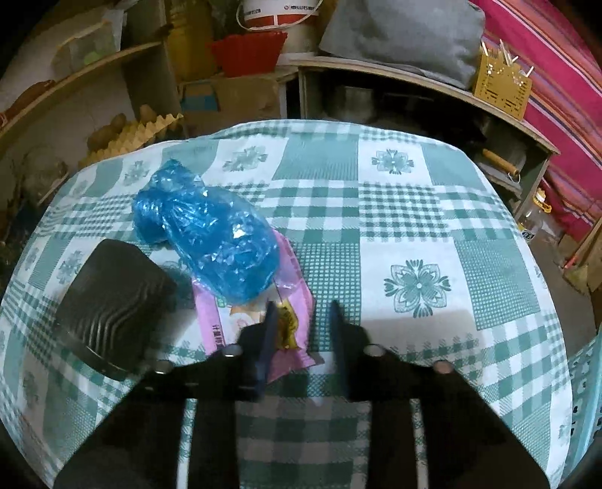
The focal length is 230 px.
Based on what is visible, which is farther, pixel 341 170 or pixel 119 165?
pixel 119 165

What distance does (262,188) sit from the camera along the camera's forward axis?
0.659 ft

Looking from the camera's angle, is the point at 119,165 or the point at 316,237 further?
the point at 119,165

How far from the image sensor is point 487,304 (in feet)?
0.390

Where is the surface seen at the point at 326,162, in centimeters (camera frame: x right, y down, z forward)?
(2.4, -8.6, 22.3)

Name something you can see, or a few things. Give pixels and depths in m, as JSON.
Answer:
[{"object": "flat pink wrapper", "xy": [300, 316], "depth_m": 0.111}, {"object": "crinkled blue plastic bag", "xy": [210, 231], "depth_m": 0.113}, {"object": "ribbed black container", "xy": [107, 305], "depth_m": 0.083}]

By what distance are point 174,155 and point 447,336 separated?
323mm

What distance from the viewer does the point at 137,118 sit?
581mm

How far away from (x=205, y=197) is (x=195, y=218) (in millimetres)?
15

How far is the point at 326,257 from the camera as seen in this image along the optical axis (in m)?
0.151

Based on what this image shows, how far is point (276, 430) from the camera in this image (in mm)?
86

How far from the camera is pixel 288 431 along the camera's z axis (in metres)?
0.086

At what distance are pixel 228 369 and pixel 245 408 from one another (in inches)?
1.91

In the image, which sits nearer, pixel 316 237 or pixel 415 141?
pixel 316 237

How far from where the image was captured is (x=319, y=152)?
9.14 inches

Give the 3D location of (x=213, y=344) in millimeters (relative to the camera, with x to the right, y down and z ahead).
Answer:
(-47, 52, 109)

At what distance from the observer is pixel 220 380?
0.201ft

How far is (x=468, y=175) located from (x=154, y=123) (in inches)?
29.63
